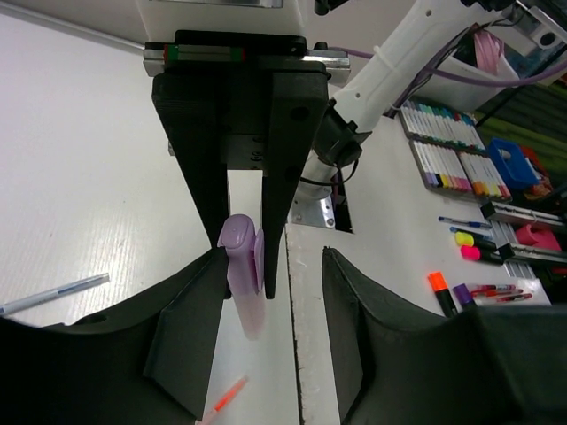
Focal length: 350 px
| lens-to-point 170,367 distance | 80 millimetres |
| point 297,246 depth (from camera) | 543 millimetres |
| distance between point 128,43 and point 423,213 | 659 millimetres |
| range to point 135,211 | 469 millimetres |
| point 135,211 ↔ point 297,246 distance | 239 millimetres |
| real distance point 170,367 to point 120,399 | 19 millimetres |
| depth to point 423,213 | 716 millimetres |
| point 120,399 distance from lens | 61 millimetres |
